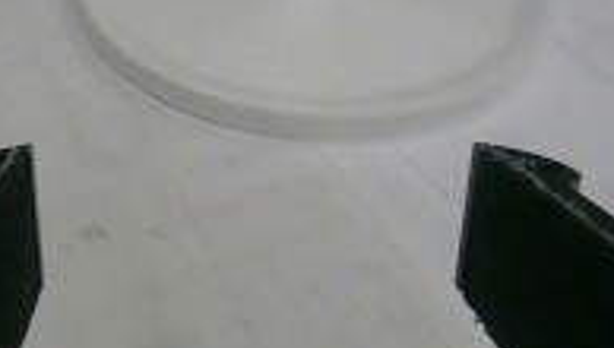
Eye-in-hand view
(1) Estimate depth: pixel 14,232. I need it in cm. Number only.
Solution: 8.7
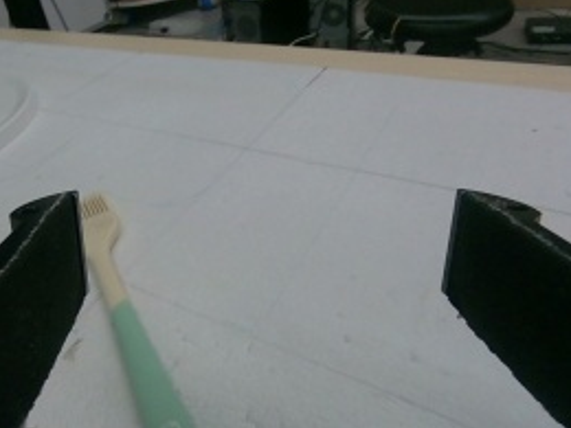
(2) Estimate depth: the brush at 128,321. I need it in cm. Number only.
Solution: 19.4
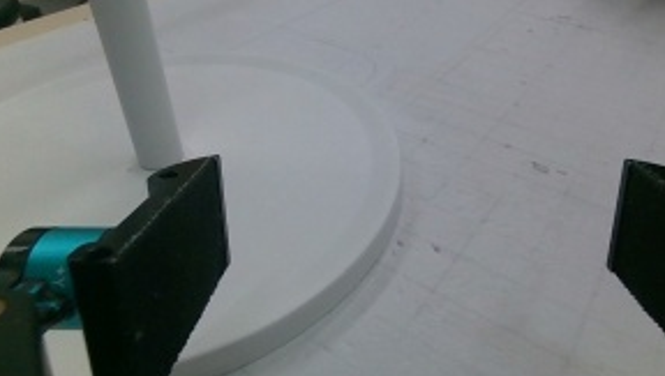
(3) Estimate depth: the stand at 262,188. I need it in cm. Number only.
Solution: 20.1
